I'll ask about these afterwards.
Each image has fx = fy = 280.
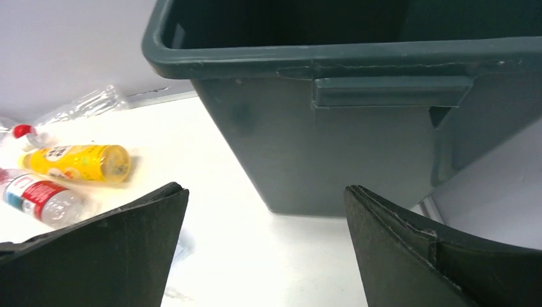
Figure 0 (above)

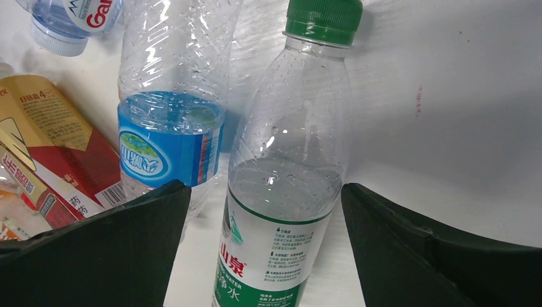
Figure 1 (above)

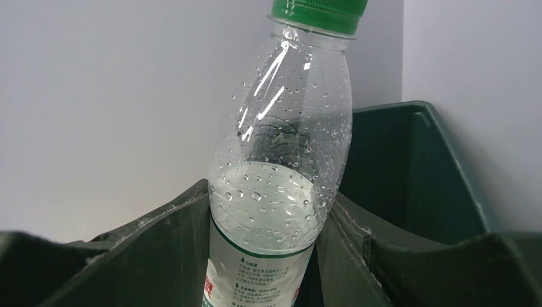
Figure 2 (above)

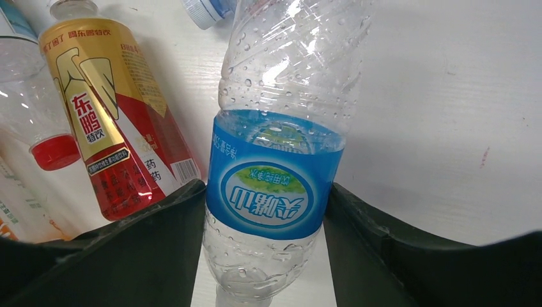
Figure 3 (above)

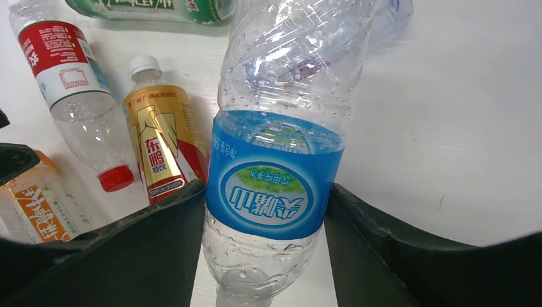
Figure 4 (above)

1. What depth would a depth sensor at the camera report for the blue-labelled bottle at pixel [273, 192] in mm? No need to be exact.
About 106 mm.
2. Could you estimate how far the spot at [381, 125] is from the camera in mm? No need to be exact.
287 mm from the camera.
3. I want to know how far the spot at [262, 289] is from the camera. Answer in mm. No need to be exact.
Maybe 130 mm.
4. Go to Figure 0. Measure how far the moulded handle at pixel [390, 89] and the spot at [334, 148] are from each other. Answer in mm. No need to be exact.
It comes to 92 mm.
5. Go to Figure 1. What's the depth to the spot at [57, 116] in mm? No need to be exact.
It's roughly 219 mm from the lens.
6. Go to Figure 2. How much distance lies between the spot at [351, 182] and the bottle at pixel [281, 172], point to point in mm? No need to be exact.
Approximately 426 mm.
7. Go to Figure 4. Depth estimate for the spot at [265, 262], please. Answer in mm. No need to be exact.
It's about 121 mm away.
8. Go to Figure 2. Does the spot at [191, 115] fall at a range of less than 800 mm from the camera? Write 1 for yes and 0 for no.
1
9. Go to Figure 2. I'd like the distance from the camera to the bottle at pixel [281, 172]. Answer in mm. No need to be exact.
Looks like 100 mm.
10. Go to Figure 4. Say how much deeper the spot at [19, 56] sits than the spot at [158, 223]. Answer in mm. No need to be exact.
My estimate is 274 mm.
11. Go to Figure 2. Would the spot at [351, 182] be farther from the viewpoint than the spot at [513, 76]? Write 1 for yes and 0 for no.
1
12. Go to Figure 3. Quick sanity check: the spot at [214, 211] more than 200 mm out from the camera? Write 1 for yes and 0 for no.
0
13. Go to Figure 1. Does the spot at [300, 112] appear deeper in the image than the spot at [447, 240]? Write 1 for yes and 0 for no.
1
